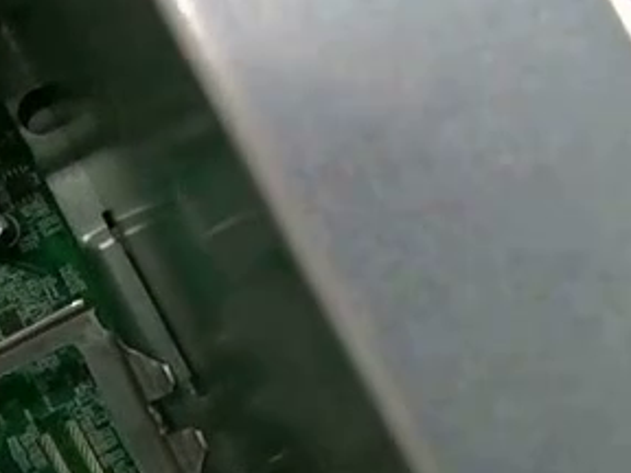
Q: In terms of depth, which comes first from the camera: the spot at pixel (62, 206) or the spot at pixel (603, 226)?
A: the spot at pixel (603, 226)
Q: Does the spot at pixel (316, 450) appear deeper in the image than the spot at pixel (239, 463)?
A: no
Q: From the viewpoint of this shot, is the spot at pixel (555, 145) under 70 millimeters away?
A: yes
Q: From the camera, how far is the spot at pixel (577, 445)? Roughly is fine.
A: 39 millimeters
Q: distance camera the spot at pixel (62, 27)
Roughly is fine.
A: 82 millimeters
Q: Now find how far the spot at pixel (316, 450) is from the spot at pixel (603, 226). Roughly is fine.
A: 32 millimeters
